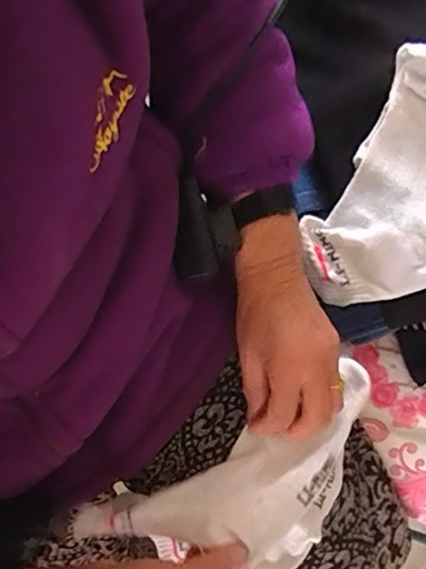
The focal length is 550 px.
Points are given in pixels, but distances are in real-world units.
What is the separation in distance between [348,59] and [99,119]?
12.51 inches

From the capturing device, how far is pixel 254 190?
15.43 inches

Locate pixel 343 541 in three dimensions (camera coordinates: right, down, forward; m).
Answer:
(0.115, 0.224, 0.453)

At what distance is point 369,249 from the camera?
1.504 ft

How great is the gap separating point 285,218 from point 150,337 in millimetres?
132

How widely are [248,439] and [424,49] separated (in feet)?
1.110

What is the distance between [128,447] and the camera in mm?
428

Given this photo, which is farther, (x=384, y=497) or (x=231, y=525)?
(x=384, y=497)

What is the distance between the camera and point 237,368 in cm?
43.8

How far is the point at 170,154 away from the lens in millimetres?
380

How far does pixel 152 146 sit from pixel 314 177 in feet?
0.598

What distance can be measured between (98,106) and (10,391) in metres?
0.161

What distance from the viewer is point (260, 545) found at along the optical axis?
0.401 m

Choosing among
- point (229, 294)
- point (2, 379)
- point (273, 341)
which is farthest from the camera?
point (229, 294)

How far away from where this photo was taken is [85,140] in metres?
0.260

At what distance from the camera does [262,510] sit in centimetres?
40.7

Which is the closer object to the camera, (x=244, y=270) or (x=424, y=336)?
(x=244, y=270)

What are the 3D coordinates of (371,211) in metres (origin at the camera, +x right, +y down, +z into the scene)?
(0.132, -0.060, 0.466)

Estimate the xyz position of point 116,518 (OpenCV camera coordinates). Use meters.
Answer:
(-0.072, 0.175, 0.396)

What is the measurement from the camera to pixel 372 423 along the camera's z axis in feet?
1.709

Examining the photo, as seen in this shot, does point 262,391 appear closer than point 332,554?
Yes

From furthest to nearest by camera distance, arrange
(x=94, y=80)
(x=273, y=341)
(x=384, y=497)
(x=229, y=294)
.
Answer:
(x=384, y=497) → (x=229, y=294) → (x=273, y=341) → (x=94, y=80)

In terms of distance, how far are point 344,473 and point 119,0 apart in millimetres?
393
